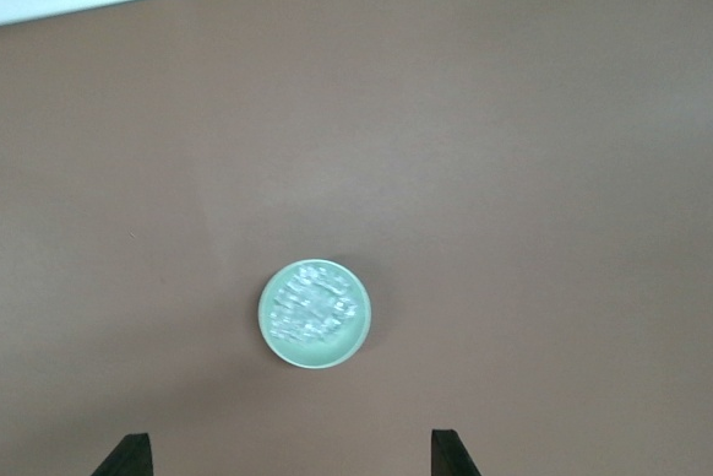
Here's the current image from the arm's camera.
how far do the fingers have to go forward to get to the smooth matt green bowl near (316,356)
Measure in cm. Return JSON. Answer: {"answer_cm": 42.4}
